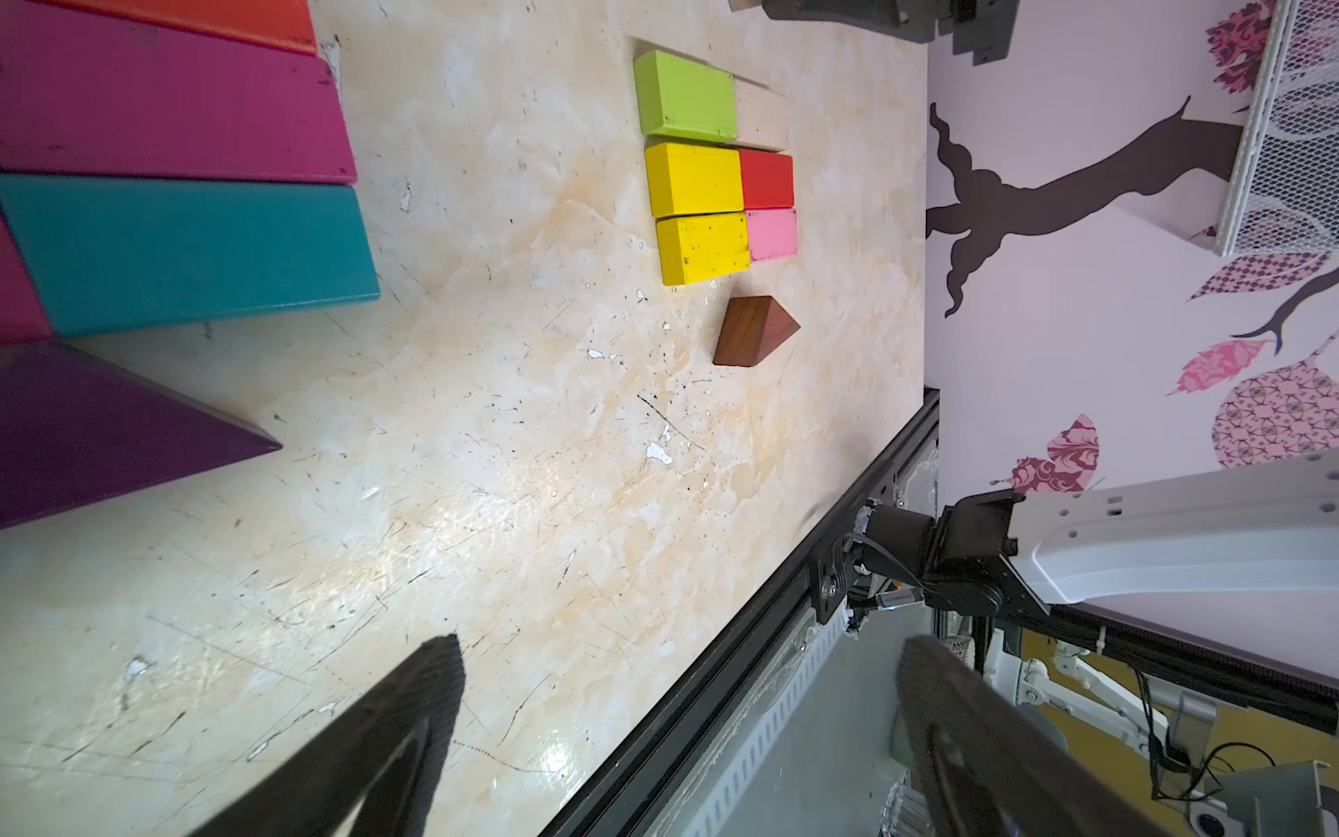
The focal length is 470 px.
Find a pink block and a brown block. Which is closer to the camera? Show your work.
Pink block: pixel (123, 97), depth ≈ 9.6 cm
Brown block: pixel (760, 326), depth ≈ 26.6 cm
Depths: 9.6 < 26.6
Closer to the camera: pink block
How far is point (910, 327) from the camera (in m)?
0.565
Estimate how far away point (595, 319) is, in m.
0.212
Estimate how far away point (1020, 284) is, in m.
0.598
